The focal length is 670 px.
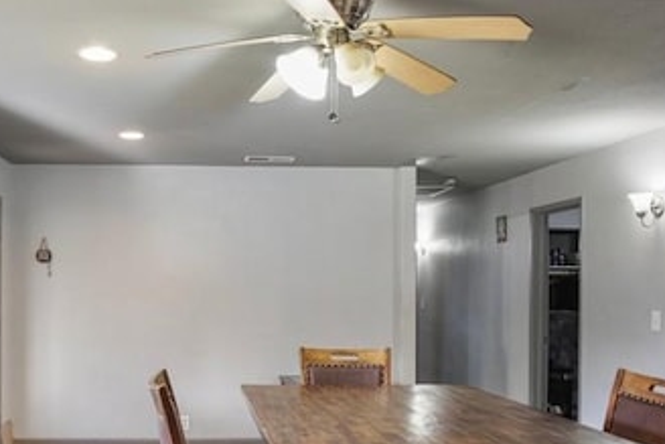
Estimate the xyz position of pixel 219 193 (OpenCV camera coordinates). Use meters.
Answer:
(-0.94, -0.23, 5.53)

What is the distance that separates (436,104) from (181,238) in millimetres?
2464

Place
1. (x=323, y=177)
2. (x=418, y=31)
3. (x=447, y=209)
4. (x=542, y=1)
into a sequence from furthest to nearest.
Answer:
(x=447, y=209) → (x=323, y=177) → (x=542, y=1) → (x=418, y=31)

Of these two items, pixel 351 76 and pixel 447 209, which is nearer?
pixel 351 76

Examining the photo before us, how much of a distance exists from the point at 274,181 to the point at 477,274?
8.81ft

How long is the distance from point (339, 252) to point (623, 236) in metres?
2.02

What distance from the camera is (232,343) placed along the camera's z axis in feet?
17.8

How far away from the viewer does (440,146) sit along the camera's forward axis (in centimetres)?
503

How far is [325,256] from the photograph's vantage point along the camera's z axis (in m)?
5.66

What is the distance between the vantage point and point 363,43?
227cm

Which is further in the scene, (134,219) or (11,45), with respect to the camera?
(134,219)

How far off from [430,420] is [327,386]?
36.2 inches

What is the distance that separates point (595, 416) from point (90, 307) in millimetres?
3924

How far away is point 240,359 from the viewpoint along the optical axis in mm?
5410

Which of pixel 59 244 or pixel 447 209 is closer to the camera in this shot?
pixel 59 244

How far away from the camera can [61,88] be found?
3.27 m

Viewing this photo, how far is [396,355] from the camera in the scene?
5.67m

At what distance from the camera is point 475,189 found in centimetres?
726

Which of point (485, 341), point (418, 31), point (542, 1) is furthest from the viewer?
point (485, 341)

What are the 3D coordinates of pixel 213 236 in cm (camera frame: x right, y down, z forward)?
(-99, 12, 549)

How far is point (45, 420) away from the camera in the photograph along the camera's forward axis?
16.4ft

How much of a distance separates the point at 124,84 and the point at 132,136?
1.15 meters

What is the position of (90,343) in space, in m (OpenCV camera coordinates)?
(-1.98, 0.99, 5.18)
